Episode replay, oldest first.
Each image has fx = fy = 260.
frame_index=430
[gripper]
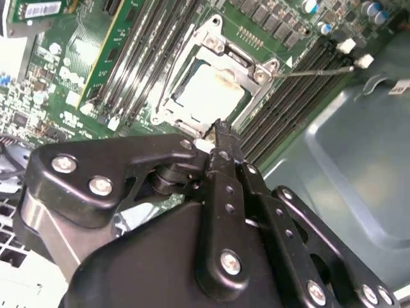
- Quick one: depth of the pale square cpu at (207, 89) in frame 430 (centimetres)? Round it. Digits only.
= 20
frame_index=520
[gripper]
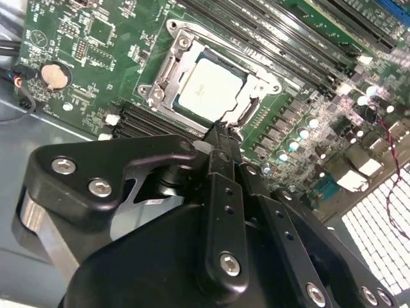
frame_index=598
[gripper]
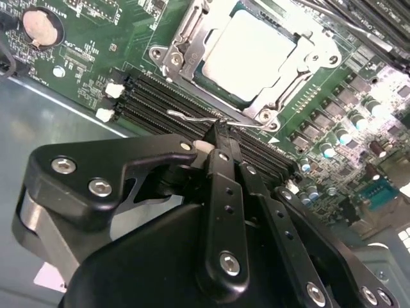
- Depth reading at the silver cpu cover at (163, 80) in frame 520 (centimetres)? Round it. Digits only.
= 20
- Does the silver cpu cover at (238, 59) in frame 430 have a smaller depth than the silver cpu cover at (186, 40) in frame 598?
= no
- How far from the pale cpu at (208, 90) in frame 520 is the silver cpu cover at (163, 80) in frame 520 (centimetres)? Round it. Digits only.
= 4
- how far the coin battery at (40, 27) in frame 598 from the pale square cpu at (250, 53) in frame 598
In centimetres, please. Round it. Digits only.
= 13
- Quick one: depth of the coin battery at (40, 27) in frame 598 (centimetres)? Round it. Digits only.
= 15
